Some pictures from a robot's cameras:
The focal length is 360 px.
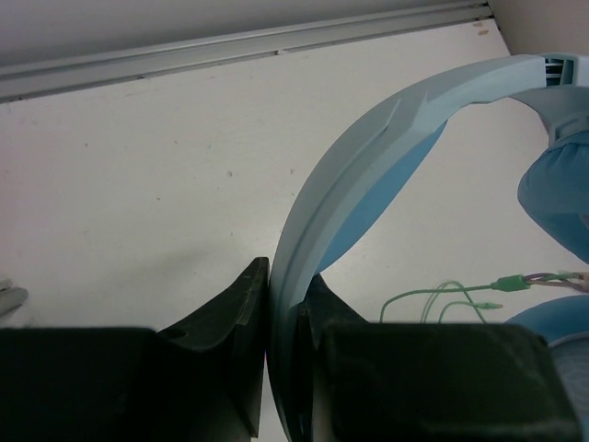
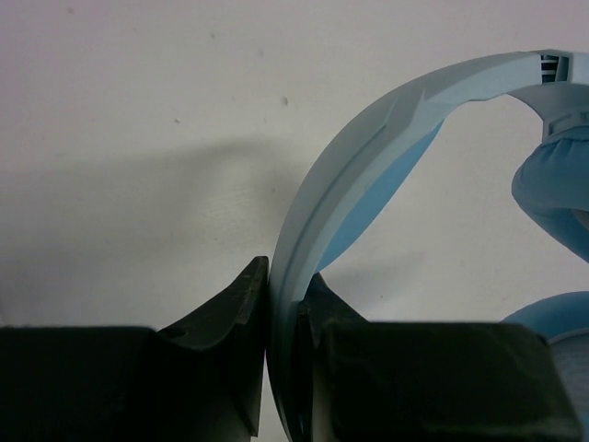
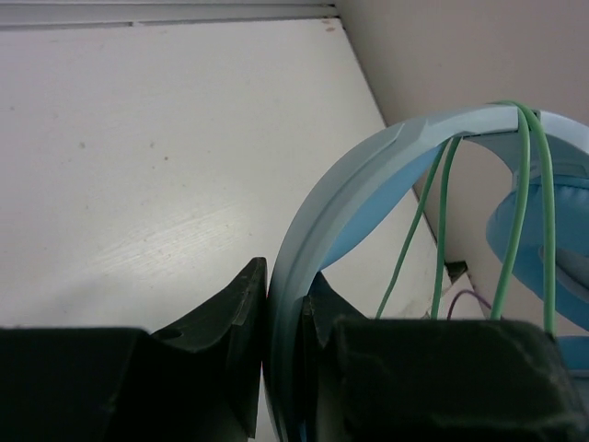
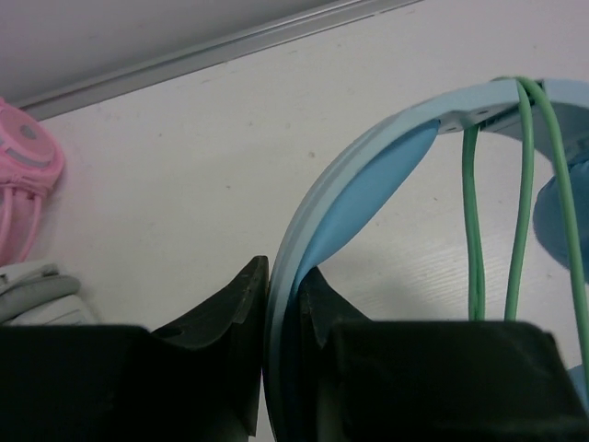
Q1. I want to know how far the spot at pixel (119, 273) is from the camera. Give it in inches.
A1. 14.7 in.

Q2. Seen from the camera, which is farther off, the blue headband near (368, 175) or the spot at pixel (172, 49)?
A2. The spot at pixel (172, 49).

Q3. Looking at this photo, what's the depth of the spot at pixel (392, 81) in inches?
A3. 16.6 in.

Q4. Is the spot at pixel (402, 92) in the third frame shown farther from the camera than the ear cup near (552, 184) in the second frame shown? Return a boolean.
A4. True

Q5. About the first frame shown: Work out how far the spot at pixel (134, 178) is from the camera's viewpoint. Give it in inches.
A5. 17.9 in.

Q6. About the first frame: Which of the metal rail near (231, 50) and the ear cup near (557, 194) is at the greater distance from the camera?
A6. The metal rail.

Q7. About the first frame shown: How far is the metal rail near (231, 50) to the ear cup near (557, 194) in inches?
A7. 20.4 in.

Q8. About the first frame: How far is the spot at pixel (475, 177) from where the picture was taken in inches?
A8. 24.5 in.

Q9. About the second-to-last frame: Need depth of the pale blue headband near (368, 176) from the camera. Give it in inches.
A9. 4.3 in.

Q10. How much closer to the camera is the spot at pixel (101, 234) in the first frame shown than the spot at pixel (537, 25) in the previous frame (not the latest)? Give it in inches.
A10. 8.2 in.

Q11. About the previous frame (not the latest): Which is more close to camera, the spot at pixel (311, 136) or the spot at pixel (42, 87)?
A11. The spot at pixel (42, 87).

